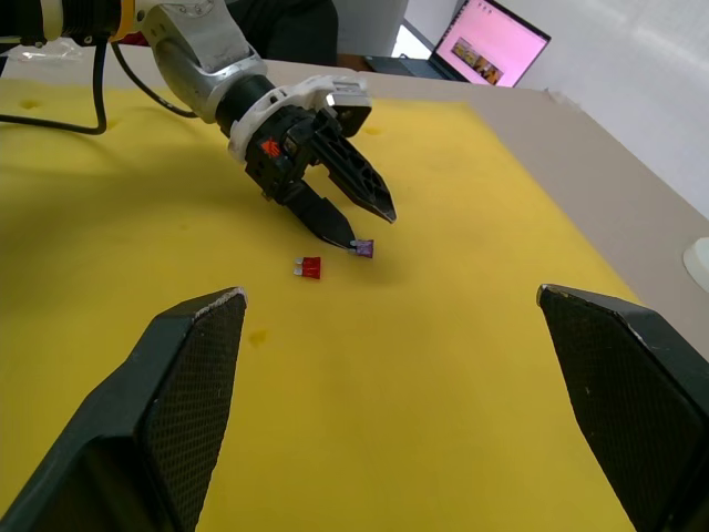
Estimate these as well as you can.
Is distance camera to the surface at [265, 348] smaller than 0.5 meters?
yes
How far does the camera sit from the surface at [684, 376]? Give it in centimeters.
approximately 6.2 centimeters
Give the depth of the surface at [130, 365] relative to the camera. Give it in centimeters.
approximately 6.5 centimeters
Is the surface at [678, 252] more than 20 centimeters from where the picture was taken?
yes
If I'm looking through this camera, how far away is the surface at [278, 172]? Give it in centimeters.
approximately 28.5 centimeters
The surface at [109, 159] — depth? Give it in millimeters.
approximately 327 millimeters
